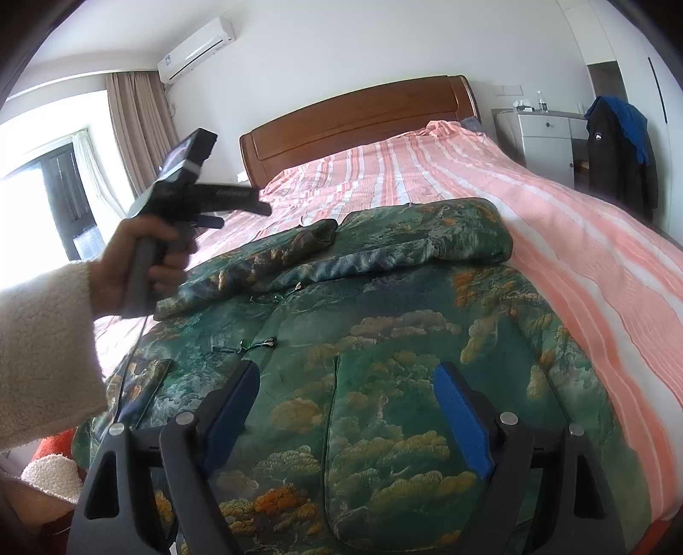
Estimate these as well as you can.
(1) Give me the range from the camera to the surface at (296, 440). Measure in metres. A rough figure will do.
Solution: The depth is 0.15 metres.
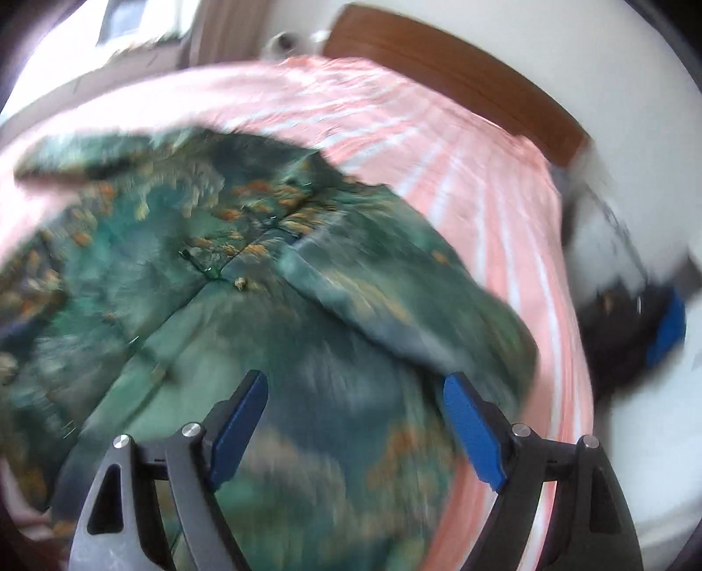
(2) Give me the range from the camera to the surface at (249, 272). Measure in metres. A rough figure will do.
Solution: The depth is 0.23 metres.
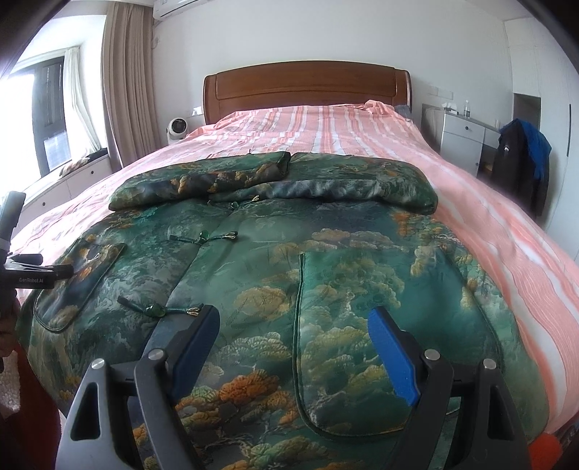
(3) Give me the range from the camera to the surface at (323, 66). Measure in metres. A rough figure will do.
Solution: The depth is 1.53 metres.
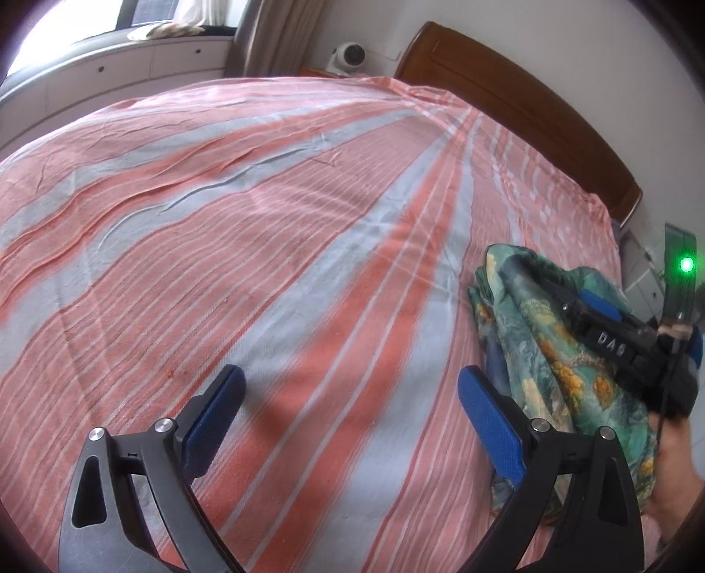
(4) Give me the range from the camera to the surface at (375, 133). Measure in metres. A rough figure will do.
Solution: The depth is 0.37 metres.
